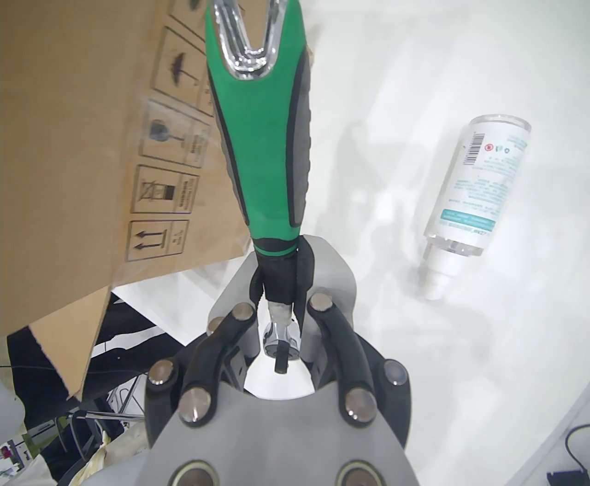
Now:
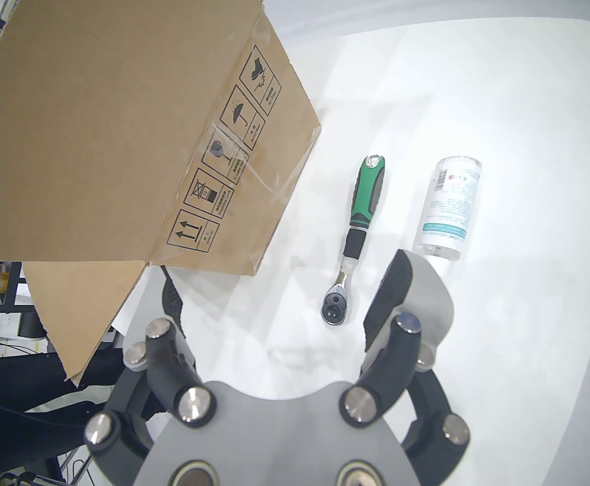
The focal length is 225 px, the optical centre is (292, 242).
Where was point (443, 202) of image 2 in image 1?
[472, 183]
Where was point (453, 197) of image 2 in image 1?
[487, 177]
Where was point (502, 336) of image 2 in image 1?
[512, 332]
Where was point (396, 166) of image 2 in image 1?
[413, 119]
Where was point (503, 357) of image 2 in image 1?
[509, 352]
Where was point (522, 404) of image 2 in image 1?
[520, 396]
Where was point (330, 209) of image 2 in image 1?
[327, 177]
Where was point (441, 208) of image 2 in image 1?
[468, 192]
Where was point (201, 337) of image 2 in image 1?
[203, 309]
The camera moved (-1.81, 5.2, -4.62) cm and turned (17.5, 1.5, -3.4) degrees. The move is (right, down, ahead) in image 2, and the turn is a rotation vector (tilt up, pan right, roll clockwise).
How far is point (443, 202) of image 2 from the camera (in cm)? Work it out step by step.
In image 1: (472, 183)
Lens distortion: too large to triangulate
Estimated depth ~ 20.7 cm
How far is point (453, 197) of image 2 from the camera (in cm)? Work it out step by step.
In image 1: (487, 177)
Lens distortion: too large to triangulate
Estimated depth ~ 20.4 cm
